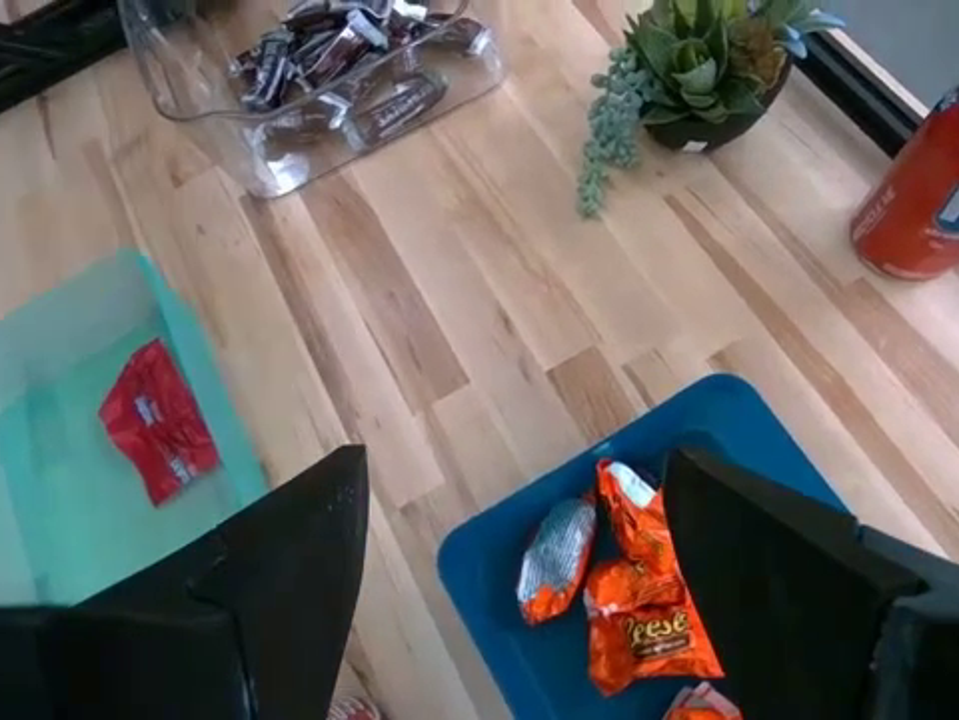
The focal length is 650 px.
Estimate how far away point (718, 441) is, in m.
0.387
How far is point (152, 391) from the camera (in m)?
0.450
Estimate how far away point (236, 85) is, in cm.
54.5
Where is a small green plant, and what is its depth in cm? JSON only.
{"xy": [698, 63], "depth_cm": 36.3}
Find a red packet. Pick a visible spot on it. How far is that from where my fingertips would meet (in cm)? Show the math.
Where the fingertips would meet: pixel (528, 471), depth ≈ 10.9 cm
Red packet: pixel (152, 417), depth ≈ 44.3 cm
Forward = object depth - fingertip depth = 44.3 - 10.9 = 33.4 cm
Right of the fingertips ≈ -22.5 cm
Down from the fingertips ≈ 2.0 cm
Total distance = √(forward² + right² + down²) = √(33.4² + (-22.5)² + 2.0²) = 40.3 cm
